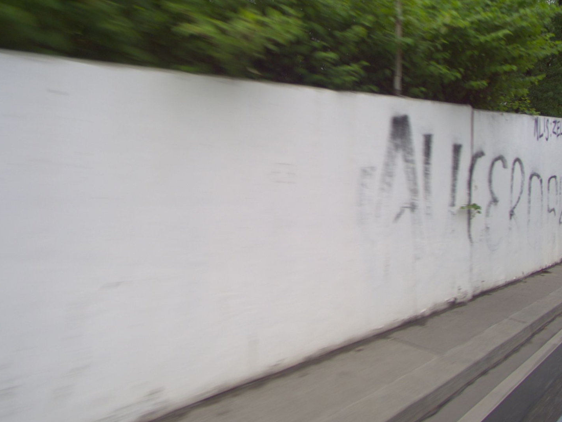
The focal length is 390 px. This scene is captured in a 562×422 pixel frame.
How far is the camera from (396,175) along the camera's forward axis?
448 cm

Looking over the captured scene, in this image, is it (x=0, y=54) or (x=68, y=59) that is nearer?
(x=0, y=54)

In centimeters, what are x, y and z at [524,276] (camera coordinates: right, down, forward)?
(478, 123, 772)

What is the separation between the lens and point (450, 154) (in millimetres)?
5411

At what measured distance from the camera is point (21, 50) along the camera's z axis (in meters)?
2.02

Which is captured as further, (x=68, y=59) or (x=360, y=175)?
(x=360, y=175)

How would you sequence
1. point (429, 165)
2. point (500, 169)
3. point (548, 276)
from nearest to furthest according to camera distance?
point (429, 165), point (500, 169), point (548, 276)

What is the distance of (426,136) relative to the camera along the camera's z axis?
4.93 m

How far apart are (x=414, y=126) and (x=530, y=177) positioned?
4763 mm

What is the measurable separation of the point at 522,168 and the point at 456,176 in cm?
299

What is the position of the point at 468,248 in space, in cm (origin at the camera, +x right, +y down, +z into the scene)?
(277, 54, 581)

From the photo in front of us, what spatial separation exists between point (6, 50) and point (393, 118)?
357 cm

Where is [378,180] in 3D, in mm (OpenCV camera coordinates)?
(1050, -321, 4218)

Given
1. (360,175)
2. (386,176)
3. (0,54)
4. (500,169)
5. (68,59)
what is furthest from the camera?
(500,169)

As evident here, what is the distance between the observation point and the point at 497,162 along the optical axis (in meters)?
6.62

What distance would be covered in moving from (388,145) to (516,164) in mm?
4349

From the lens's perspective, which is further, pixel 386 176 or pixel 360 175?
pixel 386 176

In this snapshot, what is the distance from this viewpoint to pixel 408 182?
4.64 m

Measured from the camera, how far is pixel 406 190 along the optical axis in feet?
15.2

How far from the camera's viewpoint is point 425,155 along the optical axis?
4.87 m

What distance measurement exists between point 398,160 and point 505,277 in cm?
396

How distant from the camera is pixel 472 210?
592 centimetres

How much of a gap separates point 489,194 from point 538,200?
2.98 m
